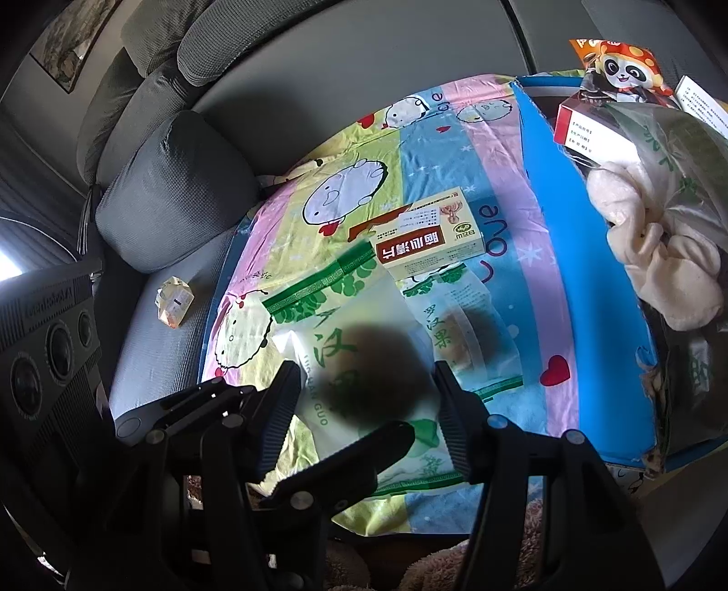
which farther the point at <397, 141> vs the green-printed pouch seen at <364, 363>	The point at <397, 141>.
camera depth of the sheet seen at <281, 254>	43.0 cm.
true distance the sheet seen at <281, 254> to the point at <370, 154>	24.5 cm.
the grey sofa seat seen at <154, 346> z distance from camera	52.5 cm.
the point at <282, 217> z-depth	49.5 cm.
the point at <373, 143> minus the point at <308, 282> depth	36.3 cm.
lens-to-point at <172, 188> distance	48.8 cm.
